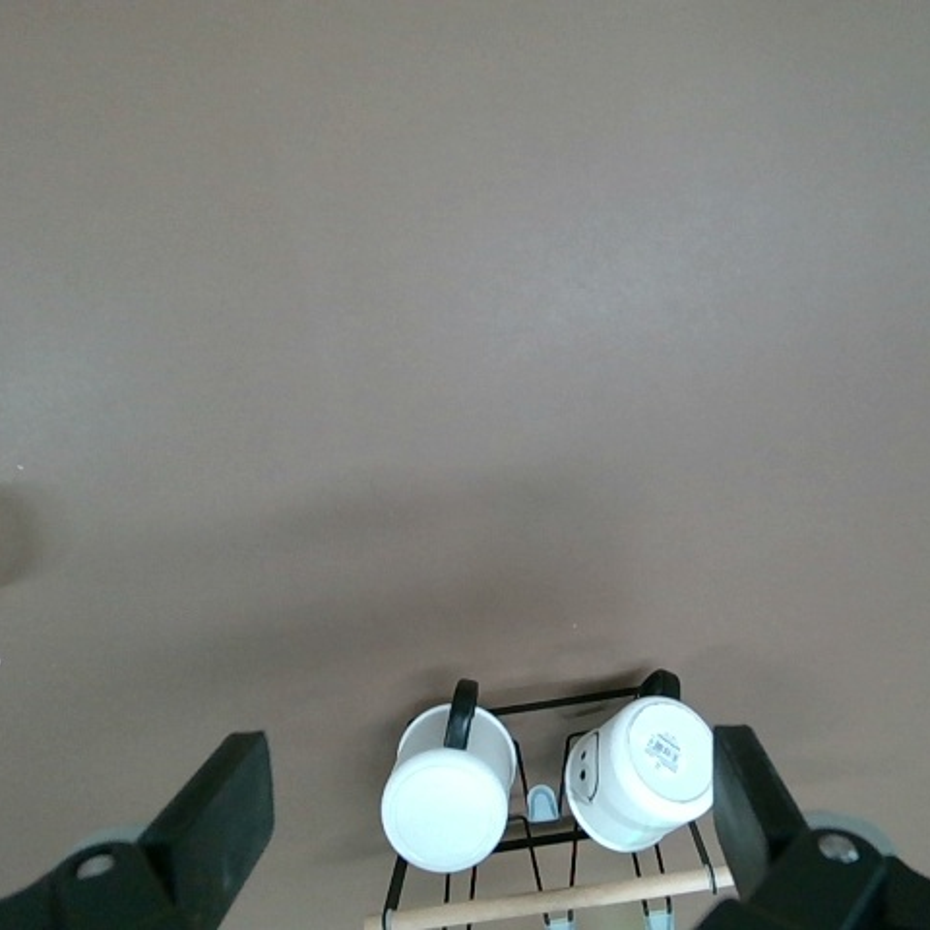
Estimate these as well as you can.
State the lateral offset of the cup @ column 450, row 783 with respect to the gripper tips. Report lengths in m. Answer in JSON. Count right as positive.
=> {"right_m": -0.05}
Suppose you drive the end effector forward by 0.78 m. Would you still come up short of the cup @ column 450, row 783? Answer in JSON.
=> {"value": false}
